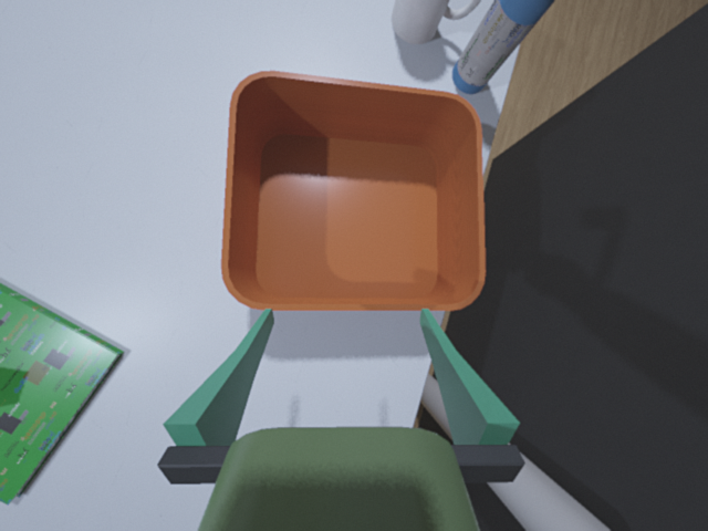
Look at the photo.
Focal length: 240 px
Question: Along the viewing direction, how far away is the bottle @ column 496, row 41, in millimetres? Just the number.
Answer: 274

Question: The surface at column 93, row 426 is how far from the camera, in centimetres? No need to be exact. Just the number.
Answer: 26

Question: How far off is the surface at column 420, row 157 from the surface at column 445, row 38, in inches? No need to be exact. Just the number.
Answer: 7

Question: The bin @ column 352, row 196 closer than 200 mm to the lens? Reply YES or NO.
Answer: NO.

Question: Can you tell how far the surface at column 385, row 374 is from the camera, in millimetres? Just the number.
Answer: 303

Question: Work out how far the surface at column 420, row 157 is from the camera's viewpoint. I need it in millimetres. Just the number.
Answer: 327

